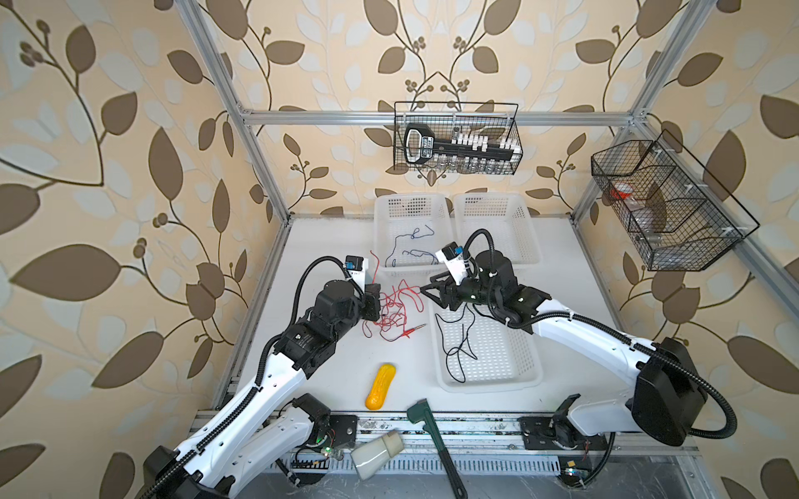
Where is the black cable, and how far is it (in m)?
(464, 335), 0.906 m
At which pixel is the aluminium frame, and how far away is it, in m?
(353, 430), 0.752 m
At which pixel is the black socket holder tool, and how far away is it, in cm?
(420, 144), 85.1 cm
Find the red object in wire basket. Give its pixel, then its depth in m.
(624, 190), 0.817 m
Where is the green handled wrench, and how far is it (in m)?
(420, 411), 0.775 m
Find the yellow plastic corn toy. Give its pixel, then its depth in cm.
(384, 378), 80.3 cm
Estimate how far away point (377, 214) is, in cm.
109.7
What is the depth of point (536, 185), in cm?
113.4
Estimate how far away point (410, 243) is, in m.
1.137
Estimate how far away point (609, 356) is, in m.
0.464
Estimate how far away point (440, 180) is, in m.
1.128
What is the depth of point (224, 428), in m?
0.428
